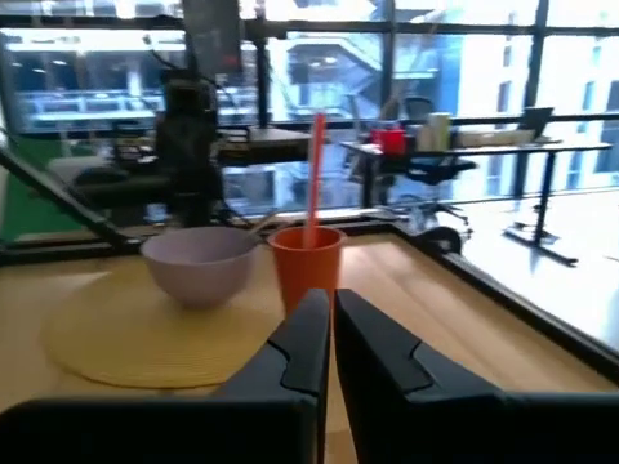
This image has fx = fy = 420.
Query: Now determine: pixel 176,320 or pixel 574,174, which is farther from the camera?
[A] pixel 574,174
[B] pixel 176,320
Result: [A]
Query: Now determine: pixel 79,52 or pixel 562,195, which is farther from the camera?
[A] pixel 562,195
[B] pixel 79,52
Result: [A]
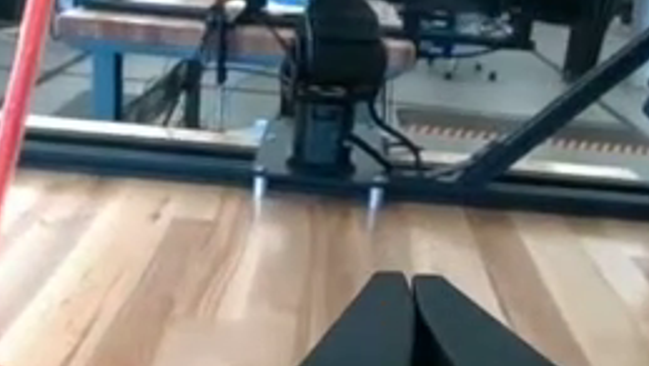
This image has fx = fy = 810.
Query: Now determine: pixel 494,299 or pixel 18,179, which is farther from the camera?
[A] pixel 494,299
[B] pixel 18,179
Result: [B]
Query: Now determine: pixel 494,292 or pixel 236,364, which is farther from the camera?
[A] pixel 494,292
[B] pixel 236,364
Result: [A]
